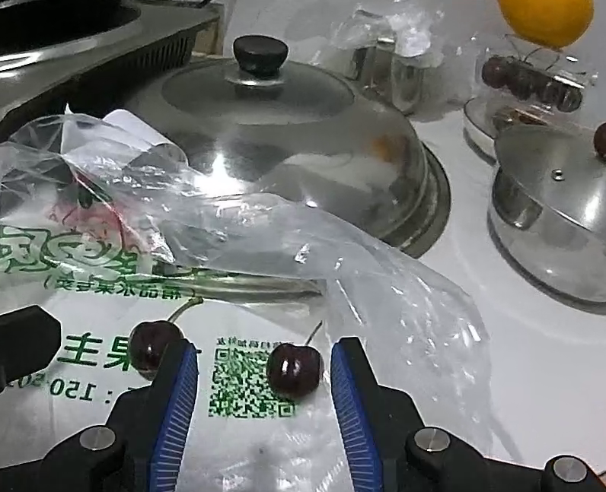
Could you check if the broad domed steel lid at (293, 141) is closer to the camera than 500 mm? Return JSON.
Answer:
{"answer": true}
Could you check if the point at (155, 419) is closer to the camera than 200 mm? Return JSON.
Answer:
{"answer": true}
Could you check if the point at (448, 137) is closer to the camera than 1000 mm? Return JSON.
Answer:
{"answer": true}
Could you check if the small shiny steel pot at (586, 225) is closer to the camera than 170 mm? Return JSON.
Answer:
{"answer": false}
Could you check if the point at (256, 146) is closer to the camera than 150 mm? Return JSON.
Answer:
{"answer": false}
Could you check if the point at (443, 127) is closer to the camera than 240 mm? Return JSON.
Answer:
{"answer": false}
